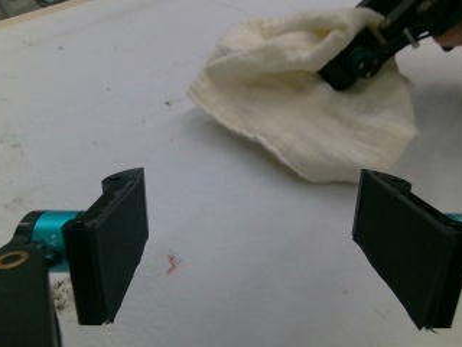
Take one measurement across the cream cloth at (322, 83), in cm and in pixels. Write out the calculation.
Real size ≈ 14.8 cm
Edge pixels: (234, 26), (409, 140)
Apparent size = √((409 − 234)² + (140 − 26)²) = 209 px
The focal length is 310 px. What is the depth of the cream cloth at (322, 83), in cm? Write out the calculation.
Depth = focal length × real size ÷ apparent size = 310 × 14.8 ÷ 209 = 22.0 cm
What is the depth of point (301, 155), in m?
0.199
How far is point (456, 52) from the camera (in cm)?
30.5
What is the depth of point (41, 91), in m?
0.269
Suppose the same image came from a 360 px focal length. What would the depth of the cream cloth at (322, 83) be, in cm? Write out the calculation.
Depth = focal length × real size ÷ apparent size = 360 × 14.8 ÷ 209 = 25.5 cm
